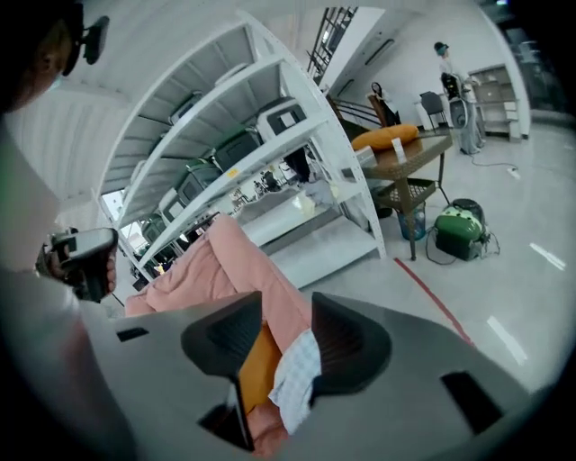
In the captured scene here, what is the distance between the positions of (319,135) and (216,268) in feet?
3.987

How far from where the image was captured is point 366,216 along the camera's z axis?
827 millimetres

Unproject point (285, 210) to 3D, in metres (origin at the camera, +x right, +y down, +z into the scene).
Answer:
(-0.026, -0.139, 1.026)

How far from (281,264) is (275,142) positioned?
3.345 ft

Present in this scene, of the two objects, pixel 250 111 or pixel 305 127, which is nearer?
pixel 305 127

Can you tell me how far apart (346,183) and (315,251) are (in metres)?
0.624

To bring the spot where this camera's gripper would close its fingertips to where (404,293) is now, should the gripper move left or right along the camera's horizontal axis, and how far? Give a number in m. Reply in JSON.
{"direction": "right", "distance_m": 0.678}

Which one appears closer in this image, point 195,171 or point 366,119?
point 195,171

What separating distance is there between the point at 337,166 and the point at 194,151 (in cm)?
121.4

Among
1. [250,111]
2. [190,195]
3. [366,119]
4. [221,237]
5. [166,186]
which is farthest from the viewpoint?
[366,119]

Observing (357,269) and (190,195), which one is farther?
(357,269)

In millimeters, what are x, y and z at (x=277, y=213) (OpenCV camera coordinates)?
(-92, -117, 1078)

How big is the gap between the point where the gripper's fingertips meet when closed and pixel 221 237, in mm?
404

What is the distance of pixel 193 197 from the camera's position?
2.520 feet

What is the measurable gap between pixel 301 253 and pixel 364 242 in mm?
555

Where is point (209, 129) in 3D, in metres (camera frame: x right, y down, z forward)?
(-0.578, -0.719, 0.768)

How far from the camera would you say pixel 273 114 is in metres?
0.650

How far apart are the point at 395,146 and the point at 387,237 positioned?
717 millimetres

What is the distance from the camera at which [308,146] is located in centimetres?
117.5

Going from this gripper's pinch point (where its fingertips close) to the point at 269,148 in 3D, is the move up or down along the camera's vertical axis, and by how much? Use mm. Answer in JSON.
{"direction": "up", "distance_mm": 450}

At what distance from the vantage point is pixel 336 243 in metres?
1.085

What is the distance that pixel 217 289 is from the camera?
0.424 meters

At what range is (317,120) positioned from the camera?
56.2cm

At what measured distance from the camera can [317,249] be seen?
116.5cm

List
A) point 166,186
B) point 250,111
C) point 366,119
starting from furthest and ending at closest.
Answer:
1. point 366,119
2. point 166,186
3. point 250,111

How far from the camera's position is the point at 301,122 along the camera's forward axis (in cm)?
56.6

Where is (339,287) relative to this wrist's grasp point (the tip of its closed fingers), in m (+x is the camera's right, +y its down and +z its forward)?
(0.371, 0.373, 0.790)
